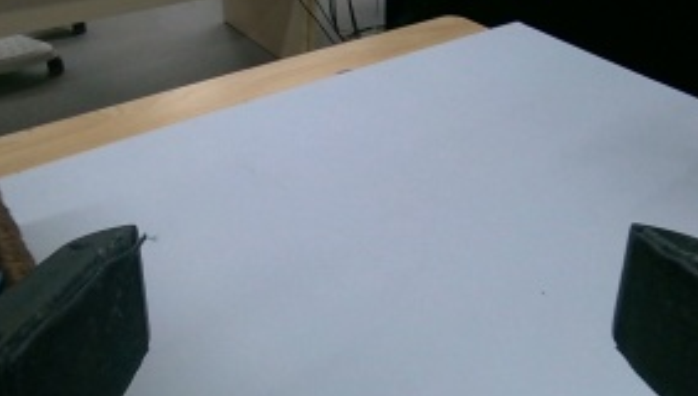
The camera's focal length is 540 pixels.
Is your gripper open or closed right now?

It's open.

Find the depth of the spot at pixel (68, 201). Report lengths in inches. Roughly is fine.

15 inches.

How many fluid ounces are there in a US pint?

There are 16 US fluid ounces in a US pint.

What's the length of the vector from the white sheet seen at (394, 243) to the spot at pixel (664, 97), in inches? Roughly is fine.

About 14 inches.

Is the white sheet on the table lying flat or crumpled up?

Lying flat.

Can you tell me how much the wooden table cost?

No, I can't tell its price.

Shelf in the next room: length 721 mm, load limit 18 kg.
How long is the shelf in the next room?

The shelf in the next room is 721 mm long.

